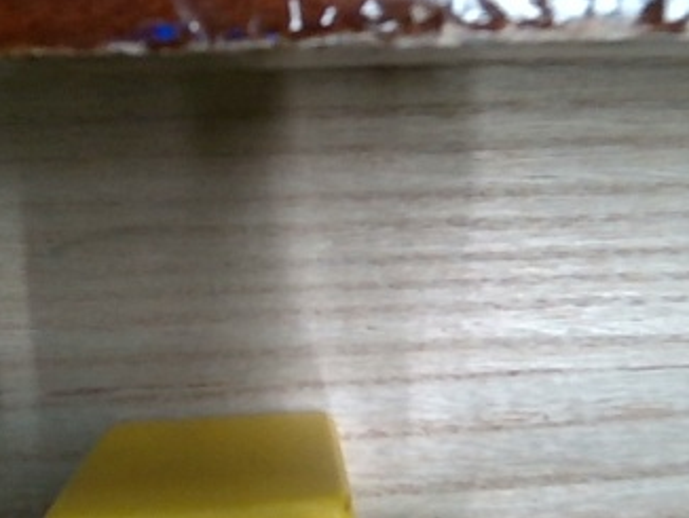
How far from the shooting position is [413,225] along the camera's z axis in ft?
0.55

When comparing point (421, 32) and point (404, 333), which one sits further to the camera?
point (404, 333)

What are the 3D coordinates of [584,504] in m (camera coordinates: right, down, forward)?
(0.051, 0.053, 0.177)

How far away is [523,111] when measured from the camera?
0.17 m

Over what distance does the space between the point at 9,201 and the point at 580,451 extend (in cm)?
13.0

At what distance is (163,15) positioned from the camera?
79 mm

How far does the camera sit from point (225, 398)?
0.553 ft

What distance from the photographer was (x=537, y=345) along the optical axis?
173mm

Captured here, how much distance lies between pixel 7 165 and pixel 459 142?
3.59 inches

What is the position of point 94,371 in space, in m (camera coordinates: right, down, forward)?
(-0.052, 0.023, 0.166)

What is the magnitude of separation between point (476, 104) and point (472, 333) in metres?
0.05

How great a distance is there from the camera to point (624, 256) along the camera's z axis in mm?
172

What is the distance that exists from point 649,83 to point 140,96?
102 millimetres

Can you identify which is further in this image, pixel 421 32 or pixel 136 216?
pixel 136 216

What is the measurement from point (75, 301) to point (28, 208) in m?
0.02

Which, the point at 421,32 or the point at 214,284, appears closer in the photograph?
the point at 421,32

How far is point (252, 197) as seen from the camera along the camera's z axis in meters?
0.17

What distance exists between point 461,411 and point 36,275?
0.09 meters

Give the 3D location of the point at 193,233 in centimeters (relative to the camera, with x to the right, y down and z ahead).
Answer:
(-3.1, -0.5, 16.5)

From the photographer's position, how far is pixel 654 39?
8.5cm

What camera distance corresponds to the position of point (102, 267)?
0.16 meters
